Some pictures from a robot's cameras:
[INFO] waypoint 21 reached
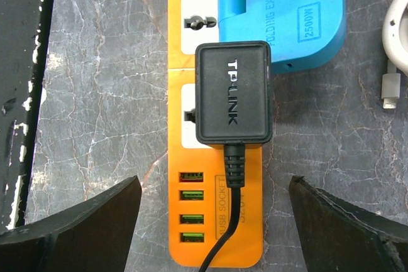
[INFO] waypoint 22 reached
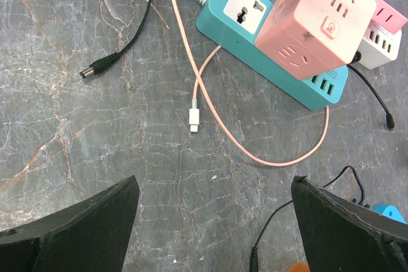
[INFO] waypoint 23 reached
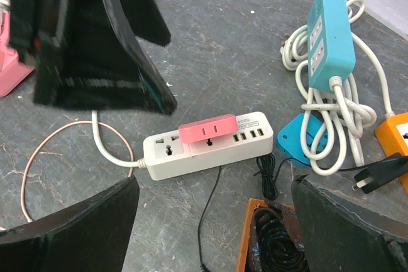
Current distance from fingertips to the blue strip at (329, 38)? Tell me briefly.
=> 24.1 centimeters.
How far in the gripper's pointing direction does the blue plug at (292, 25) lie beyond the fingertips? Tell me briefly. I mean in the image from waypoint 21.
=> 2.7 centimeters from the fingertips.
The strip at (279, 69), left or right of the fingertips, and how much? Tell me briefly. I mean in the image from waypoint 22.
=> Best guess: 5.9 centimeters to the right.
